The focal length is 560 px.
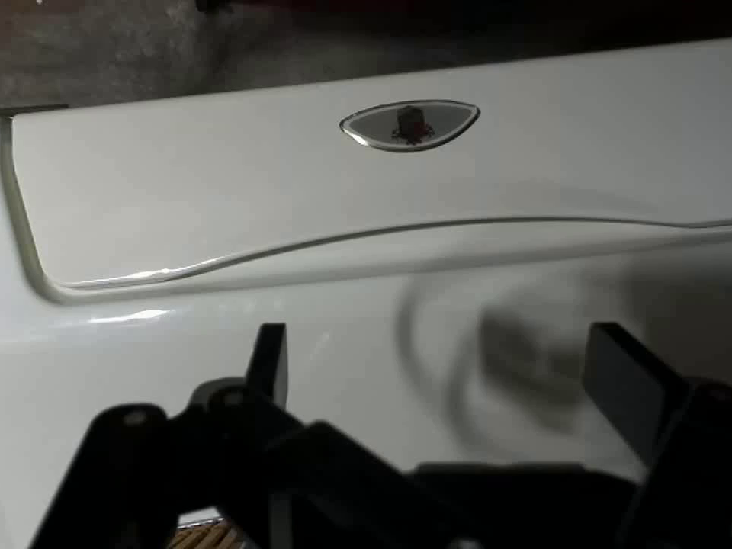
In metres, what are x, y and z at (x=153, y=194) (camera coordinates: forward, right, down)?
(0.376, -0.146, -0.055)

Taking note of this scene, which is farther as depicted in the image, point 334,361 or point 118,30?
point 118,30

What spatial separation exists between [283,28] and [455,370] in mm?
1073

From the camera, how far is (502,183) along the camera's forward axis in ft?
1.238

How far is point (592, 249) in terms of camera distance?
14.84 inches

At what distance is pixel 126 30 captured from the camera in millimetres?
1234

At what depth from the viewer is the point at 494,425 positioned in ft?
1.309

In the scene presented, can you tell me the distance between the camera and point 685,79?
0.405 metres

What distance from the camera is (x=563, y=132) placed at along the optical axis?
0.389 metres

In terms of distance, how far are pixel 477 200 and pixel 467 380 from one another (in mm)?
123

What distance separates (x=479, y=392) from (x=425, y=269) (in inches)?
3.75

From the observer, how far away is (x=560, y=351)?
38.8 centimetres

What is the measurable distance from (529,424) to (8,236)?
15.21 inches

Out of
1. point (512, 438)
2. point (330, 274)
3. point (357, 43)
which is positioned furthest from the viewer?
point (357, 43)

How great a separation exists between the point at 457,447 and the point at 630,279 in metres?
0.164

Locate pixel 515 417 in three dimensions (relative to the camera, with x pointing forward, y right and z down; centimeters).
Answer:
(39.8, 10.4, 10.0)

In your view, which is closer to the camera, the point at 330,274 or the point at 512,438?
the point at 330,274

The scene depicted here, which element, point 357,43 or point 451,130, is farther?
point 357,43

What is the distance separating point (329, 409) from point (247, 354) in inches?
2.77

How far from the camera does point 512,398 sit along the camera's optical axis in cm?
39.5

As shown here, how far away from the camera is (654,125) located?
0.394 meters

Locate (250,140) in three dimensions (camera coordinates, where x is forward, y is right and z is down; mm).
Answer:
(382, -80, -92)

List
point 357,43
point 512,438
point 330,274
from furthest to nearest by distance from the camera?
point 357,43 → point 512,438 → point 330,274
